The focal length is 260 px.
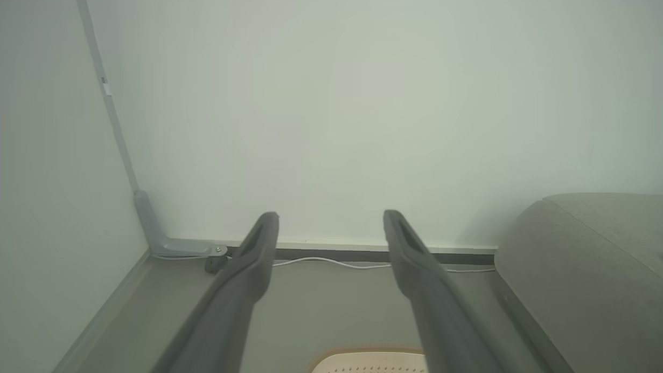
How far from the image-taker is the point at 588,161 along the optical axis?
68.9 centimetres

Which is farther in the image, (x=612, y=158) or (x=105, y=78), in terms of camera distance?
(x=612, y=158)

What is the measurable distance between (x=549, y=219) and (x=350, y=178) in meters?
0.460

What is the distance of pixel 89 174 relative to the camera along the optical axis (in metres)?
0.527

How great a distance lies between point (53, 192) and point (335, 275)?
0.658m

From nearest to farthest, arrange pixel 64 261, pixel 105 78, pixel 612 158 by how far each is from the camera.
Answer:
1. pixel 64 261
2. pixel 105 78
3. pixel 612 158

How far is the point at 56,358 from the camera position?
1.449 ft

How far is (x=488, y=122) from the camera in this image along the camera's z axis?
2.092 feet

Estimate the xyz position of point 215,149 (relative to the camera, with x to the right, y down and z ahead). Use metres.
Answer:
(-0.288, -0.092, 0.662)

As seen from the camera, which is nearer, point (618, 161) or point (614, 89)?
point (614, 89)

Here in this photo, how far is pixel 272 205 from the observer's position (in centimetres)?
74.3

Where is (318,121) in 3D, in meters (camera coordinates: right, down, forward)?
(-0.029, -0.155, 0.634)

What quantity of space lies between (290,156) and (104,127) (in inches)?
15.92

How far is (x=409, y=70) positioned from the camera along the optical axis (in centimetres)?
58.3

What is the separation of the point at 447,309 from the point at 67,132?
669 millimetres

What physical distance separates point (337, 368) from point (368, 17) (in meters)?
0.665

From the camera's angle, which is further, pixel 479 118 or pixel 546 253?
pixel 479 118

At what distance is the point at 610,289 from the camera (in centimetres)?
39.2

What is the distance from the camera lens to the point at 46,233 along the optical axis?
17.08 inches

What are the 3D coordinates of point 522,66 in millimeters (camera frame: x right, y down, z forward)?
(430, -271, 577)

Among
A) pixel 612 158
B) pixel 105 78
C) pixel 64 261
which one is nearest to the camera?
pixel 64 261

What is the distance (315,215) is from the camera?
76.3cm

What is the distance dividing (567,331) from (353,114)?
0.618 metres
